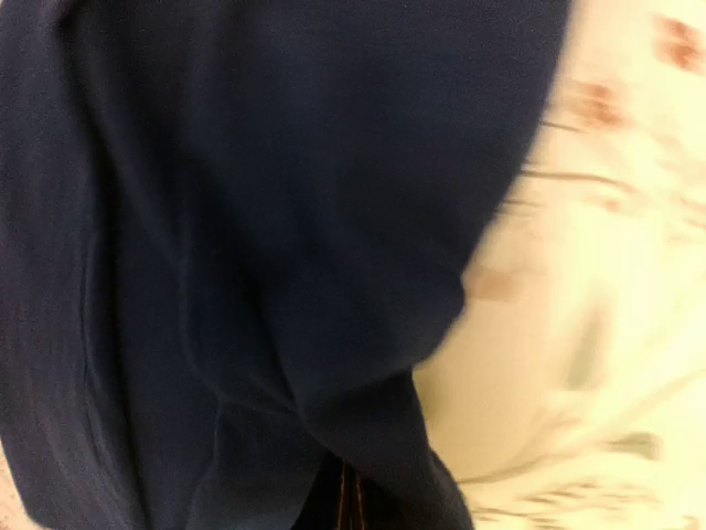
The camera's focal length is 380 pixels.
Robot self-check: advance 4.5 centimetres in gripper direction; still short of the blue cloth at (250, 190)?
No

quick one: wrist camera frame, up or down for the fingers to point at the blue cloth
Up

Does the end effector need a leftward or rightward shift to align with the blue cloth?
Left

